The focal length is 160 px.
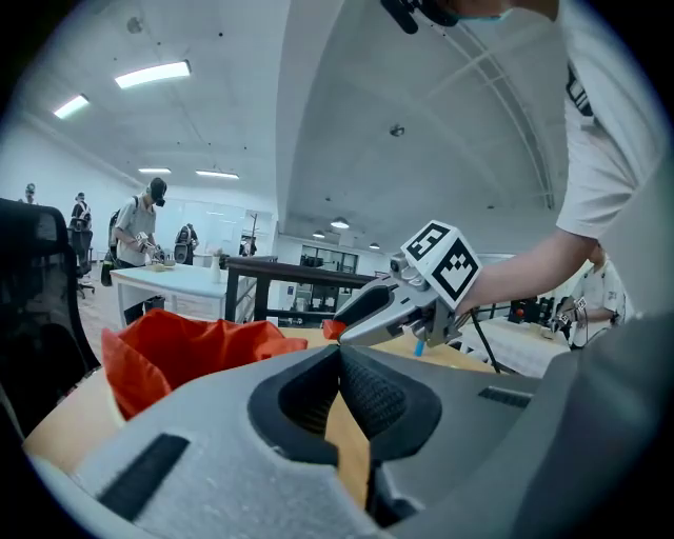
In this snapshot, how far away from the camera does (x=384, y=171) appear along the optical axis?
10.770 feet

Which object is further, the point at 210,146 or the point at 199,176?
the point at 199,176

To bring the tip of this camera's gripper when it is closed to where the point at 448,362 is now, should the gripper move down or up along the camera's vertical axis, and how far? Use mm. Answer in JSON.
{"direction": "down", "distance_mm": 320}

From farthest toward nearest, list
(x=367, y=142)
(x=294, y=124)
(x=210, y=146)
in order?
(x=210, y=146) > (x=367, y=142) > (x=294, y=124)

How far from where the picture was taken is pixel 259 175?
13.186 feet

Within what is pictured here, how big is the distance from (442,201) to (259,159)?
530.6cm

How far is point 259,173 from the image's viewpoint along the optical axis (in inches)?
156.95

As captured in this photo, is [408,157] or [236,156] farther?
[236,156]

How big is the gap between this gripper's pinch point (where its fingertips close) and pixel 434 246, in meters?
0.133

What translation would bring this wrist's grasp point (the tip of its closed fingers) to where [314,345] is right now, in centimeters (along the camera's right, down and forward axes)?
(-9.1, 23.5, 43.8)

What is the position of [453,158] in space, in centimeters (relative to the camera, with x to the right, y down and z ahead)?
(227.8, -214.6, 234.3)

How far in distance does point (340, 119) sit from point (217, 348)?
325.5 centimetres

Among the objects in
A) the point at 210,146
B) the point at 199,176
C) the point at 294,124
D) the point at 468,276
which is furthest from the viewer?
the point at 199,176

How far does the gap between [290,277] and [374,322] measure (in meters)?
0.627

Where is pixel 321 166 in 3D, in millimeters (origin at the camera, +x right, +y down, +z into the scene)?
(-370, -2444, 3472)

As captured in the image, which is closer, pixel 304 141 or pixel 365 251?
pixel 304 141

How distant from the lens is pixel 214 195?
3.897 metres

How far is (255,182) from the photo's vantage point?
410.5 centimetres

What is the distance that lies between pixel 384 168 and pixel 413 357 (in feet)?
12.535

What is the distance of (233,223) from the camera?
4.270 metres

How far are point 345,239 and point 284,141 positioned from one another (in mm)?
5812

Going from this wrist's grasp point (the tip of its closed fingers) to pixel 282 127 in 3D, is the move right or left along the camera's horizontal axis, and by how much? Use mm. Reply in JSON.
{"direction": "left", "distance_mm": 484}

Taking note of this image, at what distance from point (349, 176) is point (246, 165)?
9.706 ft

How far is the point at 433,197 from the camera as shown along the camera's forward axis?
3.799 metres

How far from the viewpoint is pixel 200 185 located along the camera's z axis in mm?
3675

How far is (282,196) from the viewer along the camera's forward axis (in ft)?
8.973

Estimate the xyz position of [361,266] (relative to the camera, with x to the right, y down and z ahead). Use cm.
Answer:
(122.3, -3.7, 781.7)
